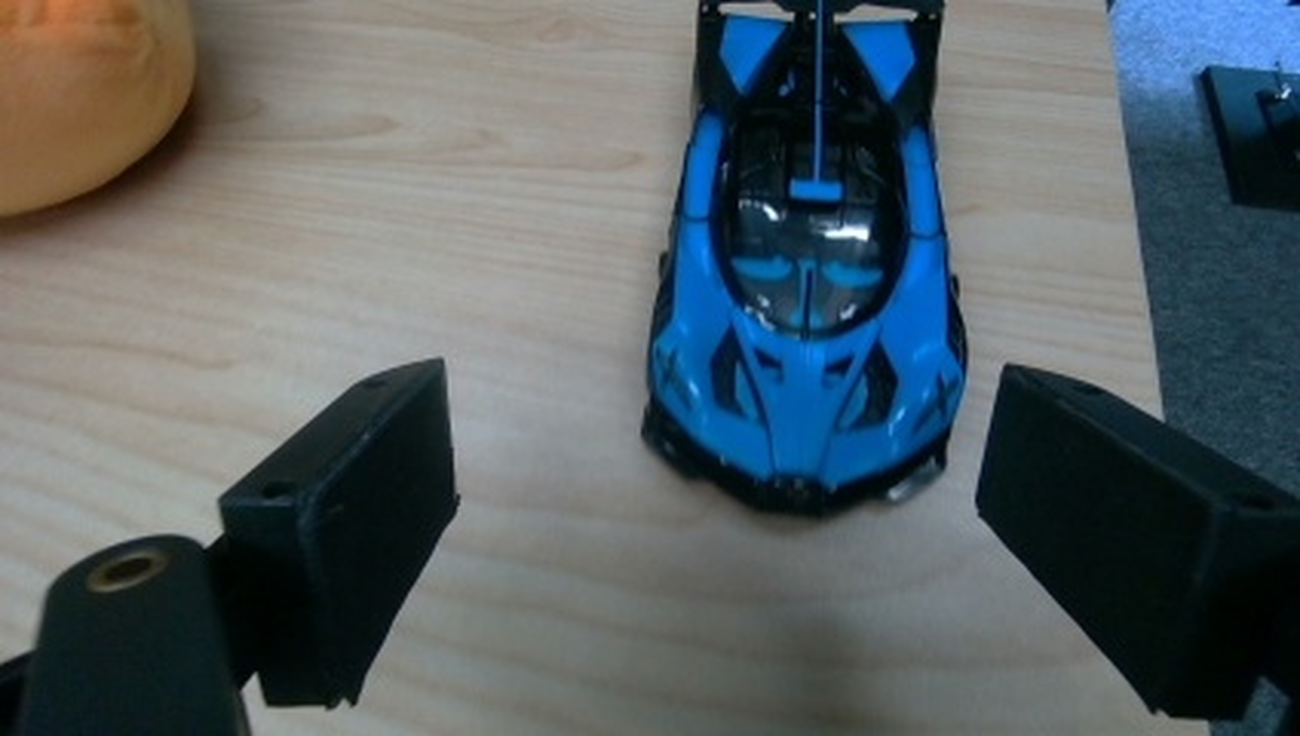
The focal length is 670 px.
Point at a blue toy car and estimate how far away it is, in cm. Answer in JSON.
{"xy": [804, 372], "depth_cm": 13.9}
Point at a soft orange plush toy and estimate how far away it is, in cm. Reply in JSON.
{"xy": [96, 53], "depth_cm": 16.4}
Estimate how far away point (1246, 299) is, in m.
0.860
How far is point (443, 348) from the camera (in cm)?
17.1
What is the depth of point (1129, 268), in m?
0.173
